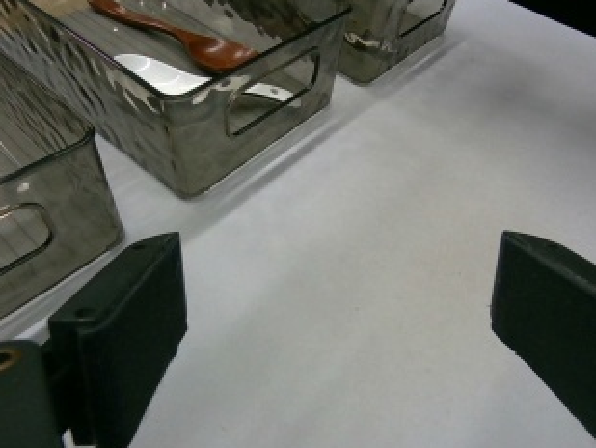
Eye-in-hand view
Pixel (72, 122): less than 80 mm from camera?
No.
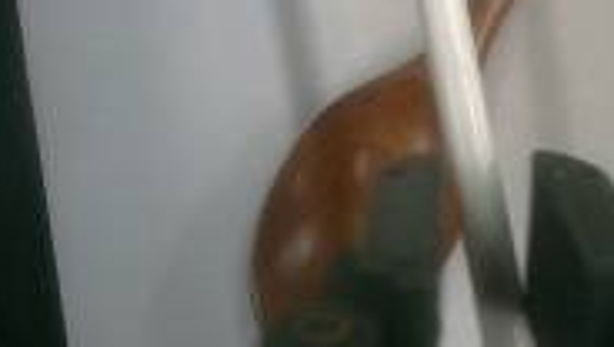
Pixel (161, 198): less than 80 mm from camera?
No.
